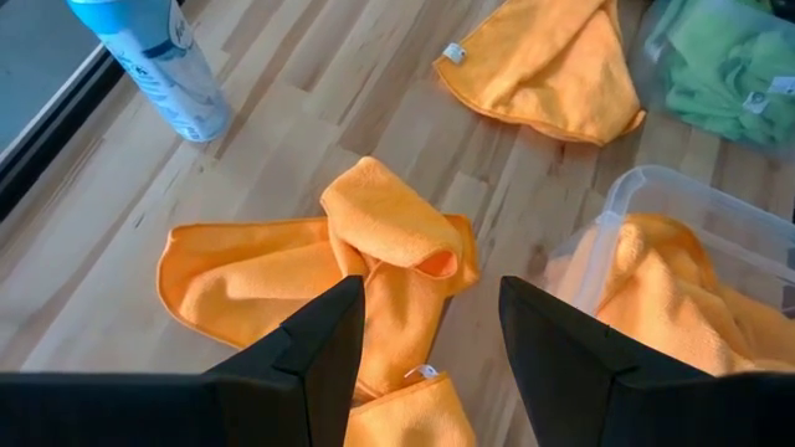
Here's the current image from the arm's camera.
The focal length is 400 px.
* **pre-approach fingertip alignment for the spray can at (x=157, y=65):** left 19.1 cm and up 6.8 cm
* **sideways alignment to the crumpled orange towels at (x=372, y=268):** left 3.6 cm
* **the spray can at (x=157, y=65) axial distance ahead of gripper:** 22.1 cm
* **forward gap from the fingertips along the approach axis to the crumpled orange towels at (x=372, y=268):** 22.3 cm
